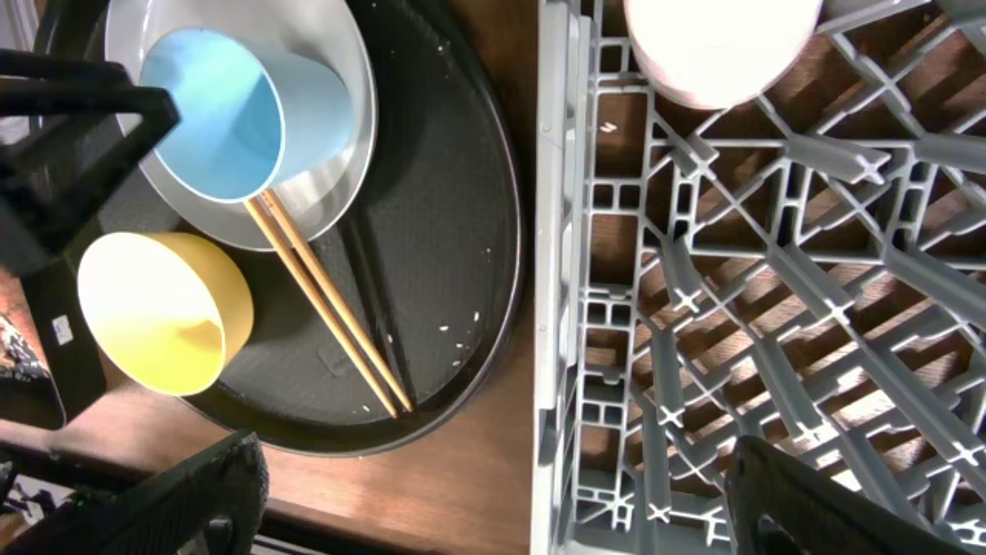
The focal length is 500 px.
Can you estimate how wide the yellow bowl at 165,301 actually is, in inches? roughly 4.8in
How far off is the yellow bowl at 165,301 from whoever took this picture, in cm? roughly 38.6cm
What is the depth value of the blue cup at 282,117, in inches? roughly 8.7in
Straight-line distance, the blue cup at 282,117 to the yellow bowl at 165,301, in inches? roughly 9.8in
